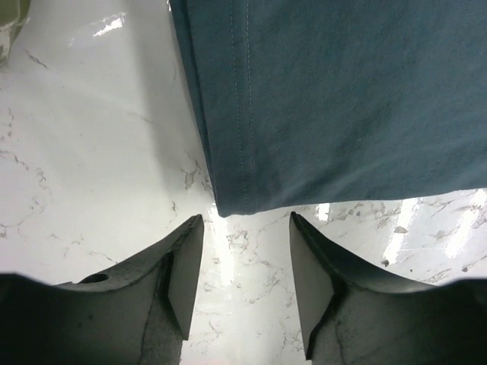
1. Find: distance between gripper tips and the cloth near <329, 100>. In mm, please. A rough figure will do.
around 70 millimeters
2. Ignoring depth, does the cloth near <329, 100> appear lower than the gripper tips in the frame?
no
